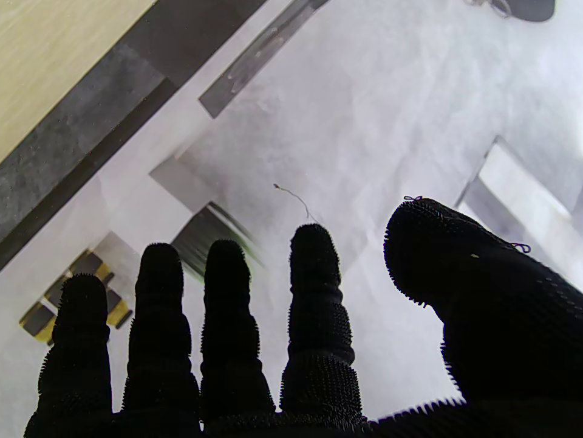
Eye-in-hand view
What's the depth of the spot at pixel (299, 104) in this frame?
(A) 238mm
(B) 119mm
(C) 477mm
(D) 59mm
C
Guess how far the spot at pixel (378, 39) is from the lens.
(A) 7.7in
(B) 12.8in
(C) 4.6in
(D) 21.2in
D
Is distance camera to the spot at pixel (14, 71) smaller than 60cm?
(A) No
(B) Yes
B
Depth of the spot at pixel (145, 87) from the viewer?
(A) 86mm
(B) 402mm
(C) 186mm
B
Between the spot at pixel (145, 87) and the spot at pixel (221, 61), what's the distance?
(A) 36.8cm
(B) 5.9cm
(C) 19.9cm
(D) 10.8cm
D
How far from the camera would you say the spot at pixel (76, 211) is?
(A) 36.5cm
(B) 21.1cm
A
